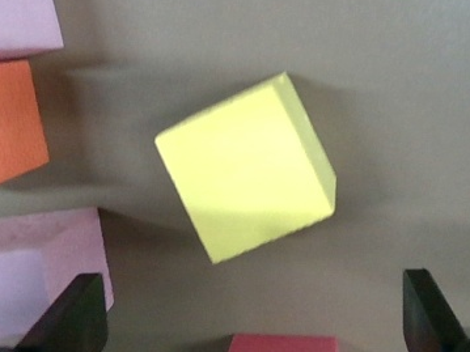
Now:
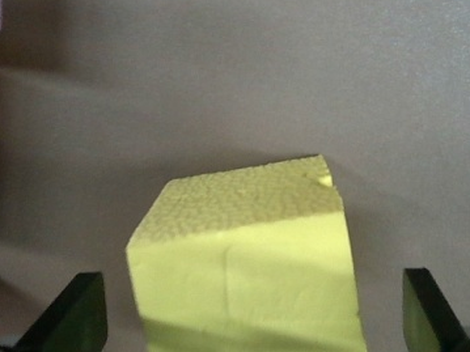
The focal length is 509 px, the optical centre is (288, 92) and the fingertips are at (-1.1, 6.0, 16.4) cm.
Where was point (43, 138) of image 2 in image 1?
[107, 110]
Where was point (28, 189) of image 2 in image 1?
[106, 145]
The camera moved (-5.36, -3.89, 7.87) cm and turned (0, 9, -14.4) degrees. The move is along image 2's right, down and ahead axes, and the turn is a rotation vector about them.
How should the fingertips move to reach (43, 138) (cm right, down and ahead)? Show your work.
Same point in image 1: (107, 110)
Lens distortion: small
Without the rotation = (107, 110) rotated by (0, -9, 14.4) degrees = (13, 52)
Disparity in y = 52 − 138 = -86 px
Pixels from centre = 52 − 92 = -40 px
Depth = (focal length × move down − pixels from centre × move ahead) / disparity = (509 × (-3.89) − (-40) × 7.87) / (-86) = (-1980.01 − (-314.8)) / (-86) = -1665.21 / (-86) = 19.4 cm
Right of the camera = (x − centre x) × depth / focal length = (43 − 288) × 19.4 / 509 = -9.3 cm
Down from the camera = (y − centre y) × depth / focal length = (138 − 92) × 19.4 / 509 = 1.8 cm
From the fingertips = (right, down, depth) − fingertips = (-9.3, 1.8, 19.4) − (-1.1, 6.0, 16.4) = (-8.2, -4.2, 3.0) cm
Is that point where the fingertips would close? no
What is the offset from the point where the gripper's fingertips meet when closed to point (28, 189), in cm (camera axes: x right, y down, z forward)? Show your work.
Same point in image 1: (106, 145)
Lens distortion: small
Without the rotation = (106, 145) rotated by (0, -9, 14.4) degrees = (2, 88)
Disparity in y = 88 − 189 = -101 px
Pixels from centre = 88 − 92 = -4 px
Depth = (focal length × move down − pixels from centre × move ahead) / disparity = (509 × (-3.89) − (-4) × 7.87) / (-101) = (-1980.01 − (-31.48)) / (-101) = -1948.53 / (-101) = 19.3 cm
Right of the camera = (x − centre x) × depth / focal length = (28 − 288) × 19.3 / 509 = -9.9 cm
Down from the camera = (y − centre y) × depth / focal length = (189 − 92) × 19.3 / 509 = 3.7 cm
From the fingertips = (right, down, depth) − fingertips = (-9.9, 3.7, 19.3) − (-1.1, 6.0, 16.4) = (-8.8, -2.3, 2.9) cm
Is that point where the fingertips would close? no
